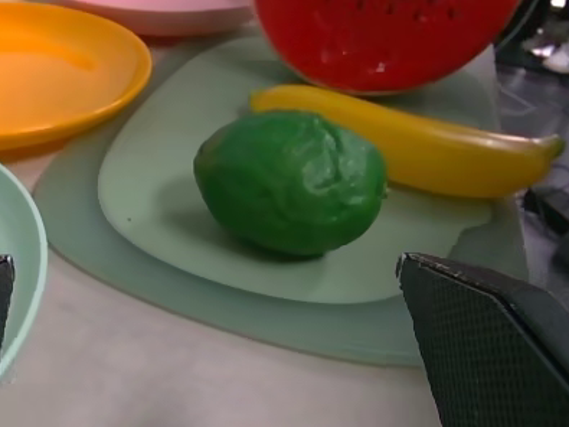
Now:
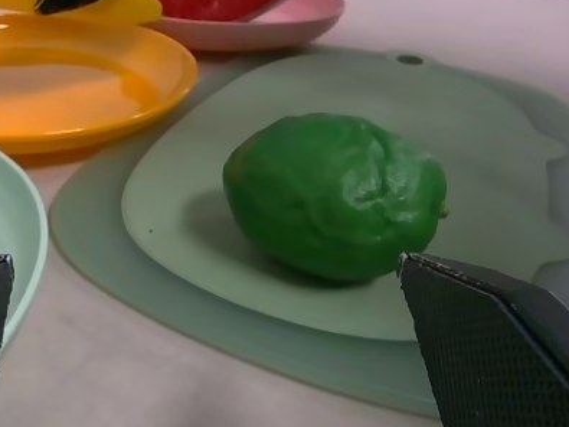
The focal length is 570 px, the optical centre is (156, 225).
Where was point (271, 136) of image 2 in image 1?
[237, 132]
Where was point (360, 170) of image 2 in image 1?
[317, 161]
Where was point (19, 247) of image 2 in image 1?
[16, 246]
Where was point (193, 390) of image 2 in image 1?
[186, 360]
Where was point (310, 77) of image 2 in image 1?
[253, 60]
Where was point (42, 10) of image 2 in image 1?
moved
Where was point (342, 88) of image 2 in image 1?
[283, 71]
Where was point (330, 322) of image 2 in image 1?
[295, 292]
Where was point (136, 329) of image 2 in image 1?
[129, 311]
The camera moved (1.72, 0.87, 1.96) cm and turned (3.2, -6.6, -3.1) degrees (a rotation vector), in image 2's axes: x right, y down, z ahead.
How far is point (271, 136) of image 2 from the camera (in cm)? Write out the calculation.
In image 1: (237, 132)
Lens distortion: small
With the camera's turn undone = (237, 132) rotated by (-3.2, 6.6, 3.1) degrees = (309, 169)
Shift in x = 309 - 271 = 38 px
Pixels from centre = 309 - 156 = 153 px
Depth = (focal length × move right - pixels from centre × move ahead) / shift = (570 × 1.72 - 153 × 1.96) / 38 = (980.4 - 299.88) / 38 = 680.52 / 38 = 17.9 cm
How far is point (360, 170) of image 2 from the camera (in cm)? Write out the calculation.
In image 1: (317, 161)
Lens distortion: small
With the camera's turn undone = (317, 161) rotated by (-3.2, 6.6, 3.1) degrees = (392, 202)
Shift in x = 392 - 360 = 32 px
Pixels from centre = 392 - 156 = 236 px
Depth = (focal length × move right - pixels from centre × move ahead) / shift = (570 × 1.72 - 236 × 1.96) / 32 = (980.4 - 462.56) / 32 = 517.84 / 32 = 16.2 cm
